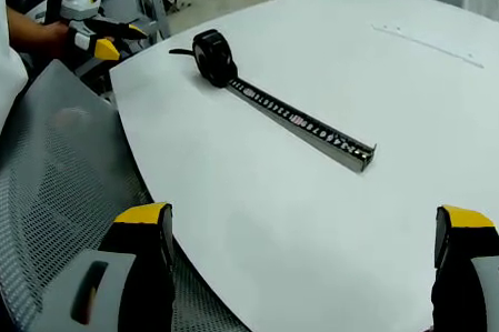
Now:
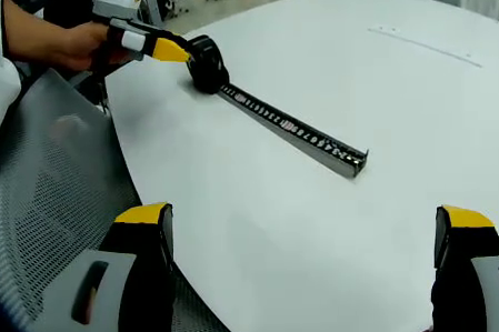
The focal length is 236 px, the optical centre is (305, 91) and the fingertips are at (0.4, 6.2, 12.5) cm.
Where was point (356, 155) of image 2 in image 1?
[364, 149]
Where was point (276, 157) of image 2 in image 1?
[284, 151]
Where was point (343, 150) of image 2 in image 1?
[352, 144]
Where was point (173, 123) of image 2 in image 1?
[181, 116]
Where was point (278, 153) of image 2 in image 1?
[286, 147]
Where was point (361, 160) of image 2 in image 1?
[369, 154]
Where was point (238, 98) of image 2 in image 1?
[247, 92]
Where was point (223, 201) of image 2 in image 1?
[232, 194]
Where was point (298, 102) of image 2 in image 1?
[306, 97]
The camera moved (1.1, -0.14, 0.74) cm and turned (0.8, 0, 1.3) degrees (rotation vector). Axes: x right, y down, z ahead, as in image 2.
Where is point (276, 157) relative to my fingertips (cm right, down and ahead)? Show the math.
Same point in image 1: (284, 151)
Lens distortion: too large to triangulate
Estimated depth ≈ 24.4 cm
Right of the camera ≈ -3.1 cm
Down from the camera ≈ 7.0 cm
From the fingertips = (right, down, depth) - fingertips = (-3.1, 7.0, 24.4) - (0.4, 6.2, 12.5) = (-3.5, 0.8, 11.9) cm
Between the fingers? no
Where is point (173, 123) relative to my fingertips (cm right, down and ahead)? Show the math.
Same point in image 1: (181, 116)
Lens distortion: too large to triangulate
Estimated depth ≈ 30.6 cm
Right of the camera ≈ -19.2 cm
Down from the camera ≈ 4.7 cm
From the fingertips = (right, down, depth) - fingertips = (-19.2, 4.7, 30.6) - (0.4, 6.2, 12.5) = (-19.6, -1.5, 18.1) cm
Between the fingers? no
